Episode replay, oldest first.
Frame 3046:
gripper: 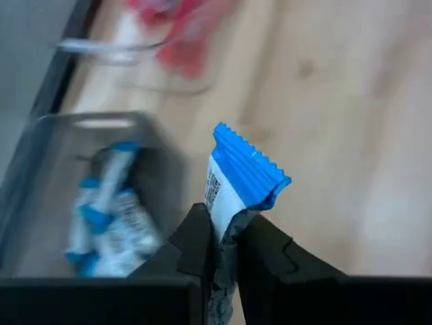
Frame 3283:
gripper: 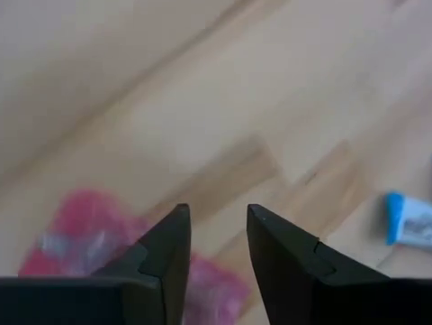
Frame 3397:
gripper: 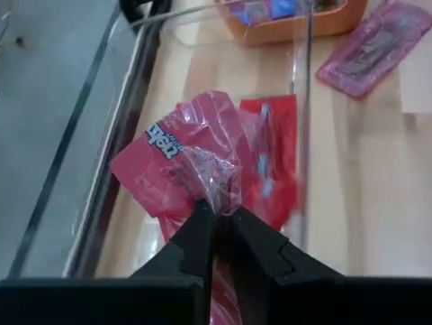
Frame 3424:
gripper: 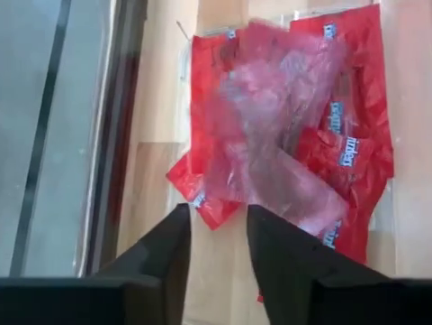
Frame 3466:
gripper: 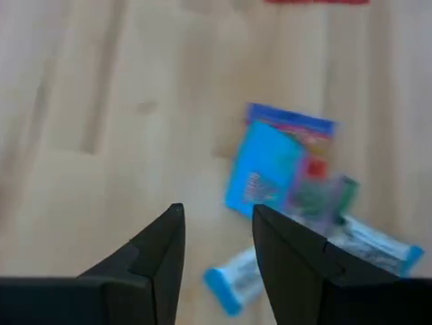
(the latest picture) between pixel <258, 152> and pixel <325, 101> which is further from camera Pixel <325, 101>, it's more distant.
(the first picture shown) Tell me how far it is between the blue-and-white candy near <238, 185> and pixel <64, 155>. It comes to 0.321 metres.
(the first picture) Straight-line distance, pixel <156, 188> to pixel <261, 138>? I get 0.118 metres.
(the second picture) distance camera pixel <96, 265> It's 0.143 metres away.
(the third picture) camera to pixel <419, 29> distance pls About 0.290 metres.
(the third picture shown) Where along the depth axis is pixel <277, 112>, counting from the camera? 0.291 metres.
